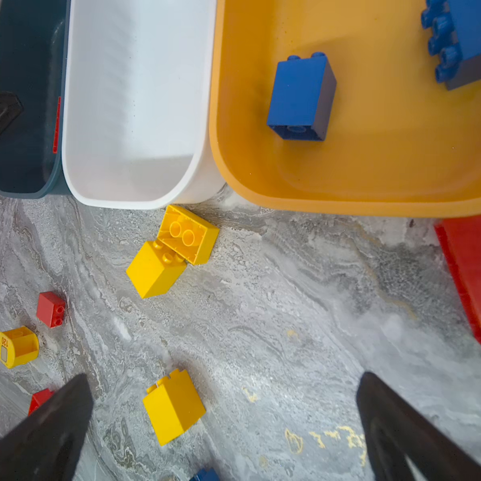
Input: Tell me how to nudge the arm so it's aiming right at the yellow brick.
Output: left by 37 millimetres, down by 132 millimetres
